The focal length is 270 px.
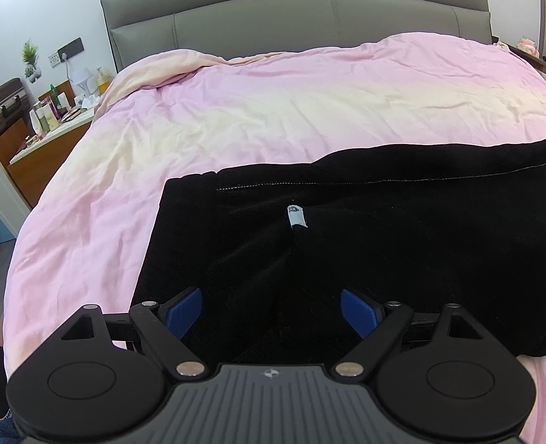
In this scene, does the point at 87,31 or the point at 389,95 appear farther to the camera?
the point at 87,31

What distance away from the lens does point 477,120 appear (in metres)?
0.421

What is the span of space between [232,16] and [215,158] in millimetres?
868

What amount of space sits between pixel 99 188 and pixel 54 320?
0.227 m

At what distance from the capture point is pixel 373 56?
692mm

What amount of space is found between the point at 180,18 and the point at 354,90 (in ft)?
2.816

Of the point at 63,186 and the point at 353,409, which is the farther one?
the point at 63,186

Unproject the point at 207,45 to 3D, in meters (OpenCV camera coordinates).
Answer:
(-0.266, -0.716, 0.894)

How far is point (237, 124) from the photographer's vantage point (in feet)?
1.460

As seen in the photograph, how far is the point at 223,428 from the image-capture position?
0.040m

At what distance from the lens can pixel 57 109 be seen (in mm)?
1020

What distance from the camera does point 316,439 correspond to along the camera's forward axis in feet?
0.122

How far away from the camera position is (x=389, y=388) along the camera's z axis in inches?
1.93

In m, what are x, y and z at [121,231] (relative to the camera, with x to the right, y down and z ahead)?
(-0.193, 0.012, 0.301)

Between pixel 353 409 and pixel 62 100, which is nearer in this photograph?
pixel 353 409

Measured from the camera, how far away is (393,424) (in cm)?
3.9

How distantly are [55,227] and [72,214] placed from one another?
0.034 m

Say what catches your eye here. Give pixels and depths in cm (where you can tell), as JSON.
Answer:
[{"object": "small white label", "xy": [296, 216]}, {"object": "grey padded headboard", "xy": [305, 27], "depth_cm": 85.9}]
